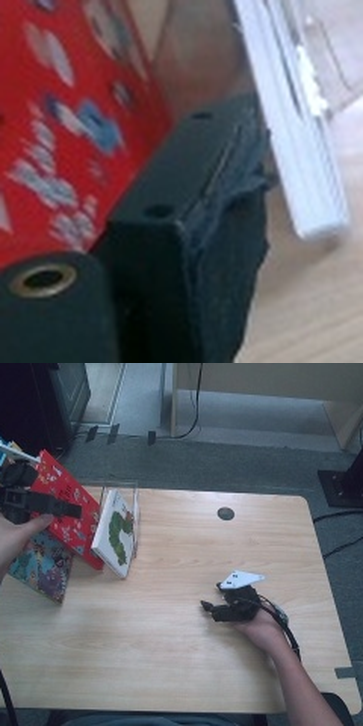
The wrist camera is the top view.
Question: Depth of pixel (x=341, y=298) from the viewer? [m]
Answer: 0.333 m

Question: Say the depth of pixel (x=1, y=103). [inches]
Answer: 8.0 in

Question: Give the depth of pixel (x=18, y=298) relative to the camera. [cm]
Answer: 7.4 cm

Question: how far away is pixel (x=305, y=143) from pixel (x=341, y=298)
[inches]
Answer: 5.6 in

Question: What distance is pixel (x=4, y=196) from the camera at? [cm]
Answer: 18.6 cm

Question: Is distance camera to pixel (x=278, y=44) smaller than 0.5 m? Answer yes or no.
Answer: yes

